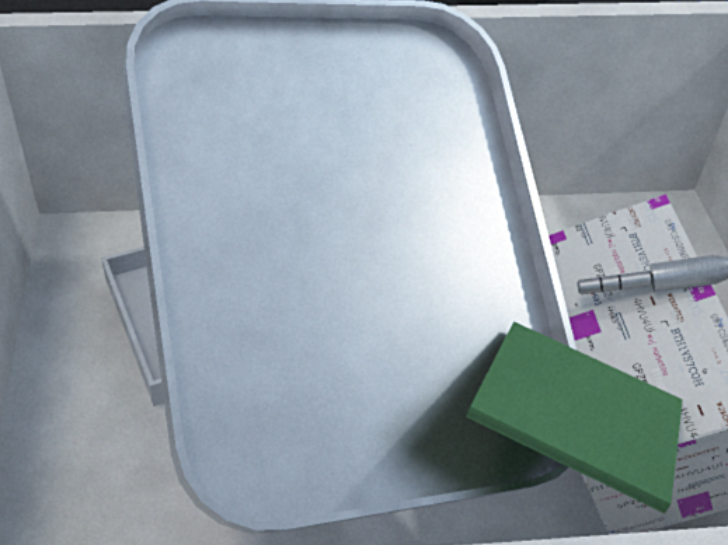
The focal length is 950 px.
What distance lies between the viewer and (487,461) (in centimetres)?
34.9

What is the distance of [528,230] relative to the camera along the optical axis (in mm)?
387

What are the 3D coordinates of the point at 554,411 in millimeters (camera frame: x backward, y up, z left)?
(-321, -47, -64)

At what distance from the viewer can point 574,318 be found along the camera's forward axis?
0.400 m

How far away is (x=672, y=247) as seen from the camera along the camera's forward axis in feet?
1.327

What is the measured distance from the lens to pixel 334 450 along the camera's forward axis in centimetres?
33.2

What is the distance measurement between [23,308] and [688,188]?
379 millimetres

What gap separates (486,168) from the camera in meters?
0.392

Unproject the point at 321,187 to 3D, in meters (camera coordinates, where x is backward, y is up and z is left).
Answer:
(-0.365, 0.033, 0.016)

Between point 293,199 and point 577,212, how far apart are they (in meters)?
0.238

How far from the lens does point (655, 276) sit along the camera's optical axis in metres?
0.385

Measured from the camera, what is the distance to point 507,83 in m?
0.398

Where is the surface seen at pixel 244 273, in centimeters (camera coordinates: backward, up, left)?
(-34.3, -0.1, 4.3)

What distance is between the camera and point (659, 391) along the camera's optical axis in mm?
355
